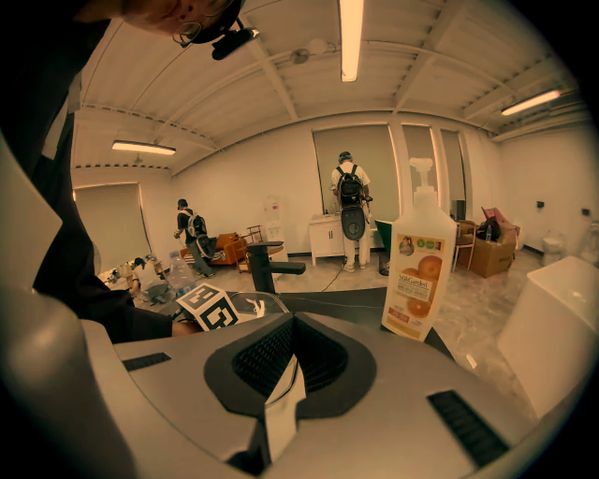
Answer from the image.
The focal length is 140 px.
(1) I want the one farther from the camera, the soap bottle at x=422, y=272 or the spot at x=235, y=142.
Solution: The spot at x=235, y=142.
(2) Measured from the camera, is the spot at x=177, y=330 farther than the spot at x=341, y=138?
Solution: No.
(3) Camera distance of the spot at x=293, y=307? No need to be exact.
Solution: 0.4 m.
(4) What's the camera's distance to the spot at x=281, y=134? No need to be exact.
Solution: 2.4 m.
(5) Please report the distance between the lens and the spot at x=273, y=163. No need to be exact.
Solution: 2.5 m.
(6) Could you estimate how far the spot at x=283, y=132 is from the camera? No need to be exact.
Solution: 2.4 m.
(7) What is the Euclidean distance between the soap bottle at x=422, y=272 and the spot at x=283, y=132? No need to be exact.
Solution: 3.2 m.
